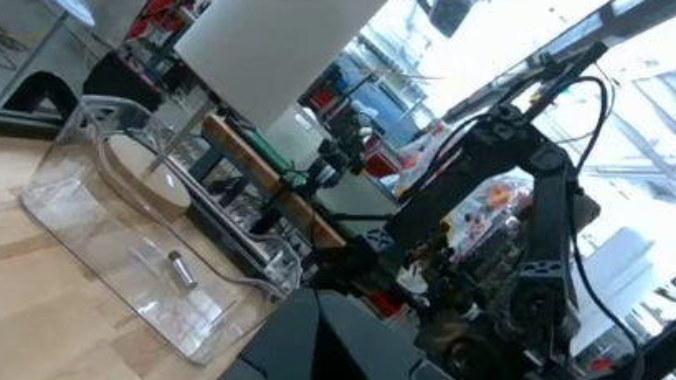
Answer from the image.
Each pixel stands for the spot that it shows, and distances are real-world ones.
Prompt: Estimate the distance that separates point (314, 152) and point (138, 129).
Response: approx. 133 centimeters

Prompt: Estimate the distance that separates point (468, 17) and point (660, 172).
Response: approx. 192 centimeters

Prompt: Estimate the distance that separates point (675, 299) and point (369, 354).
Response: approx. 518 centimeters

